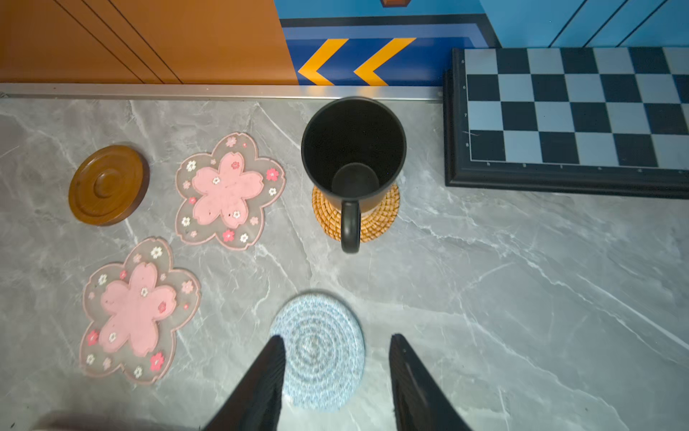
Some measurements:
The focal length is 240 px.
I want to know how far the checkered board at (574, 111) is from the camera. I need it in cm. Estimated at 26.3 cm.
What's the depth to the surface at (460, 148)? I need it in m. Depth: 0.266 m.
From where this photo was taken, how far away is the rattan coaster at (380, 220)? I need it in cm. It's about 28.7 cm away.
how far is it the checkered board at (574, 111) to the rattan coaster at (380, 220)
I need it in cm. 23.7 cm
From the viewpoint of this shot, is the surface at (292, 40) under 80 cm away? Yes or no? Yes
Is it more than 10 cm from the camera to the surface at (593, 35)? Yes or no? Yes
